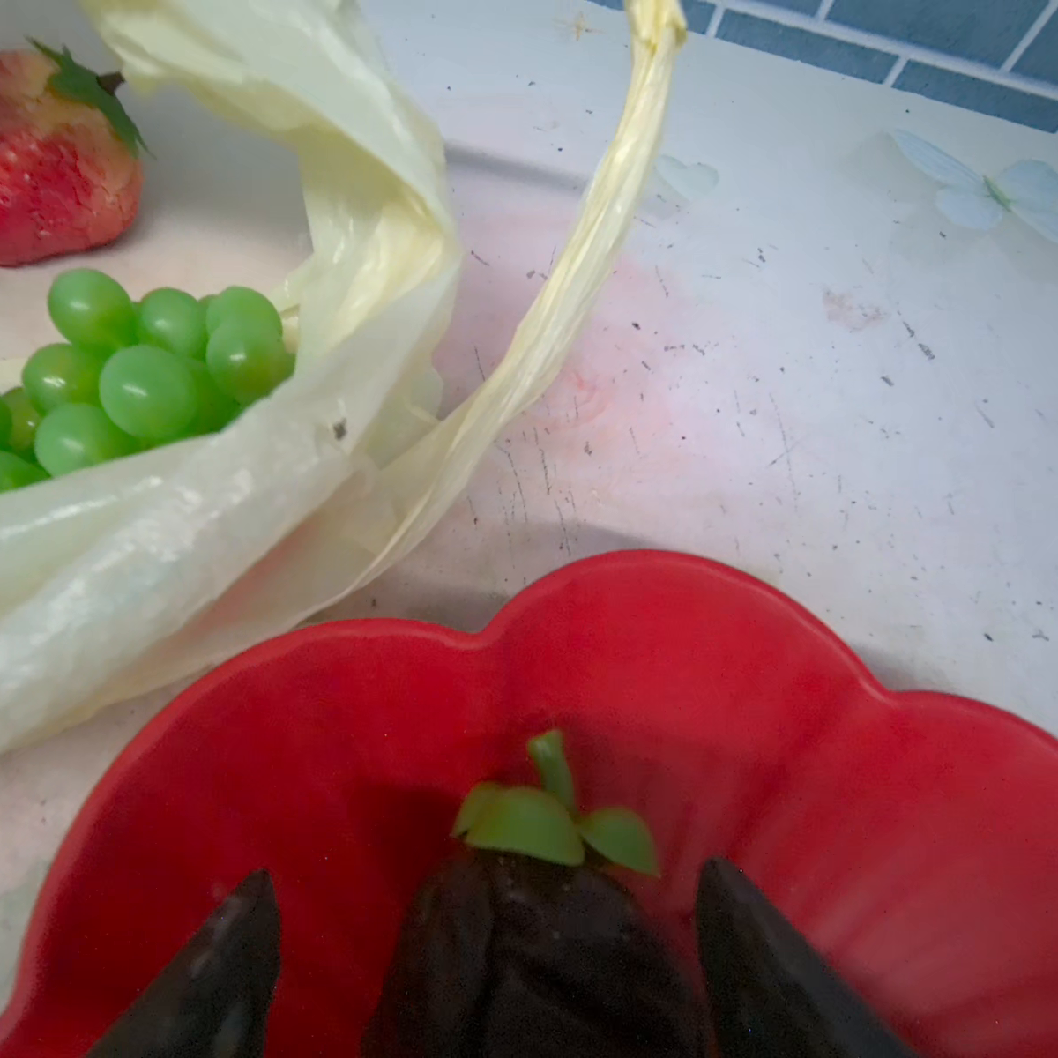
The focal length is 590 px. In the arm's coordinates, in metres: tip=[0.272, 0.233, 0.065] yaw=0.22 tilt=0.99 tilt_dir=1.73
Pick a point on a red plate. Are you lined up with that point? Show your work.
Red plate: pixel (905, 825)
Spot straight below the gripper: (469, 895)
Offset right in the image: about 0.100 m
Offset up in the image: about 0.013 m
Image right, in the arm's axes = (cos(yaw), sin(yaw)) = (cos(0.22), sin(0.22)) = (0.976, 0.218)
Image up, in the arm's axes = (-sin(yaw), cos(yaw)) = (-0.218, 0.976)
Move = offset right * image right + offset up * image up = 0.100 * (0.976, 0.218) + 0.013 * (-0.218, 0.976) = (0.095, 0.034) m
Goal = tip + move = (0.272, 0.233) + (0.095, 0.034) = (0.367, 0.267) m
Length of the move = sqrt(0.095^2 + 0.034^2) = 0.101 m
Lined up (within 0.02 m)? 0.101 >= 0.02, so no
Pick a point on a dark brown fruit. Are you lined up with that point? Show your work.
Dark brown fruit: pixel (527, 944)
Spot straight below the gripper: (469, 895)
Offset right in the image: about 0.009 m
Offset up in the image: about -0.007 m
Image right, in the arm's axes = (cos(yaw), sin(yaw)) = (cos(0.22), sin(0.22)) = (0.976, 0.218)
Image up, in the arm's axes = (-sin(yaw), cos(yaw)) = (-0.218, 0.976)
Move = offset right * image right + offset up * image up = 0.009 * (0.976, 0.218) + (-0.007) * (-0.218, 0.976) = (0.010, -0.005) m
Goal = tip + move = (0.272, 0.233) + (0.010, -0.005) = (0.282, 0.228) m
Length of the move = sqrt(0.010^2 + (-0.005)^2) = 0.011 m
Lined up (within 0.02 m)? 0.011 < 0.02, so yes
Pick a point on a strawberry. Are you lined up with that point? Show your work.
Strawberry: pixel (33, 166)
Spot straight below the gripper: (469, 895)
Offset right in the image: about -0.139 m
Offset up in the image: about 0.191 m
Image right, in the arm's axes = (cos(yaw), sin(yaw)) = (cos(0.22), sin(0.22)) = (0.976, 0.218)
Image up, in the arm's axes = (-sin(yaw), cos(yaw)) = (-0.218, 0.976)
Move = offset right * image right + offset up * image up = -0.139 * (0.976, 0.218) + 0.191 * (-0.218, 0.976) = (-0.177, 0.156) m
Goal = tip + move = (0.272, 0.233) + (-0.177, 0.156) = (0.095, 0.389) m
Length of the move = sqrt((-0.177)^2 + 0.156^2) = 0.236 m
Lined up (within 0.02 m)? 0.236 >= 0.02, so no
